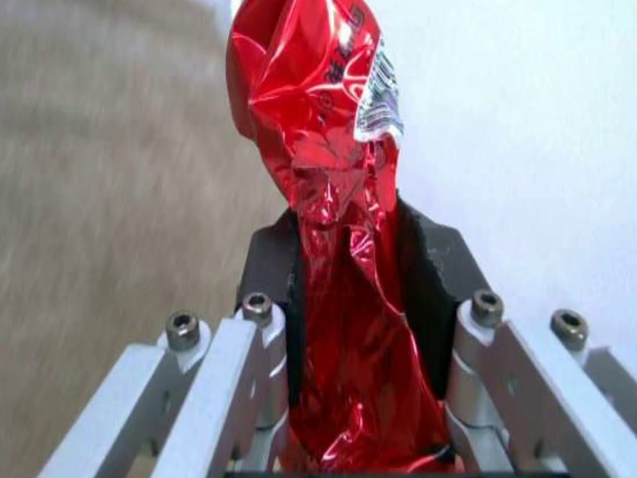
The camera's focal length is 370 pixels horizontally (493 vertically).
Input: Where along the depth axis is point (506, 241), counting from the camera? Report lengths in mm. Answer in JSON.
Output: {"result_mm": 435}
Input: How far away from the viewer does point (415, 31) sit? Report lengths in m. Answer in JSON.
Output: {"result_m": 0.519}
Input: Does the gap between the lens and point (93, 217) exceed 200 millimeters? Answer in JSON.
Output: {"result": true}
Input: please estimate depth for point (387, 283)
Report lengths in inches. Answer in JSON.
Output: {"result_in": 4.5}
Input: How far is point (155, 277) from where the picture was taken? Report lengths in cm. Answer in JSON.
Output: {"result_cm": 42.1}
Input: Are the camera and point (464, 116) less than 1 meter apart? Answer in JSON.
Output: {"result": true}
